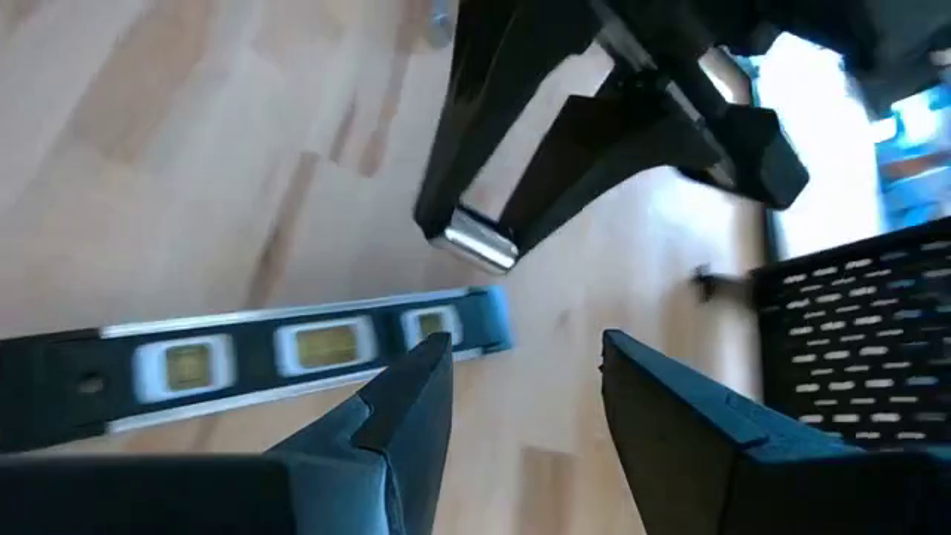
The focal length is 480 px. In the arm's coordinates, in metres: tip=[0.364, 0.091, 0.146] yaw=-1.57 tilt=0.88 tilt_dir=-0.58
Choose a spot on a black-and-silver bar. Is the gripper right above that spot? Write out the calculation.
Black-and-silver bar: pixel (116, 378)
Spot straight below the gripper: (326, 395)
Gap right in the image ≈ -0.084 m
Gap up in the image ≈ 0.001 m
Image right, in the arm's axes = (cos(yaw), sin(yaw)) = (cos(-1.57), sin(-1.57)) = (0.001, -1.000)
Image up, in the arm's axes = (-sin(yaw), cos(yaw)) = (1.000, 0.001)
Move = gap right × image right + gap up × image up = -0.084 × (0.001, -1.000) + 0.001 × (1.000, 0.001) = (0.001, 0.084) m
Target = tip + move = (0.364, 0.091) + (0.001, 0.084) = (0.365, 0.175) m
Distance to move = √(0.001² + 0.084²) = 0.084 m
Lined up (within 0.02 m)? 0.084 ≥ 0.02, so no
